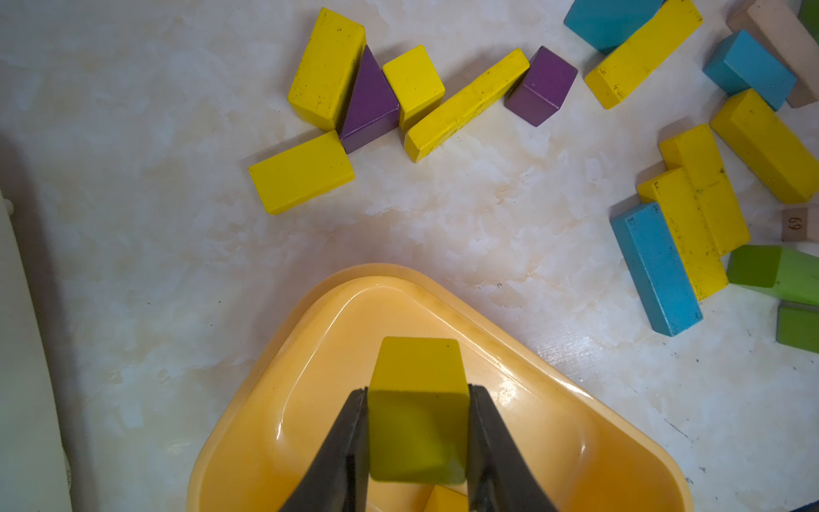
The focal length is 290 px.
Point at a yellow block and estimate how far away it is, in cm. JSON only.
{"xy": [612, 80], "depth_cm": 20.4}
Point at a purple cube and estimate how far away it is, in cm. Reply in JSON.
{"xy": [535, 98], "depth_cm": 18.8}
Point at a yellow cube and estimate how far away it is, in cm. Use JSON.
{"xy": [419, 390], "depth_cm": 8.2}
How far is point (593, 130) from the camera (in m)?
0.219
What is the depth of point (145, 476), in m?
0.186
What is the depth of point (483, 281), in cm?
21.0
